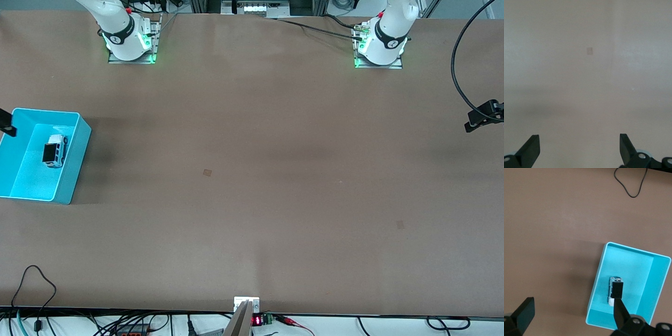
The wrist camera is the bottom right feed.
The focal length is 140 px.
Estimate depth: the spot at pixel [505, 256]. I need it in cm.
57.0

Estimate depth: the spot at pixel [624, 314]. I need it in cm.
11.7

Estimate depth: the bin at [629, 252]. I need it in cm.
57.9

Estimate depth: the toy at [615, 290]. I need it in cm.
53.8

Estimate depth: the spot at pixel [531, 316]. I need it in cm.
13.9

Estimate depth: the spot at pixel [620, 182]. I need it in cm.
55.0

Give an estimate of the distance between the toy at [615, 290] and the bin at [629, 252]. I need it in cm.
16.8

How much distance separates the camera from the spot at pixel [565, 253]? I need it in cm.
57.4

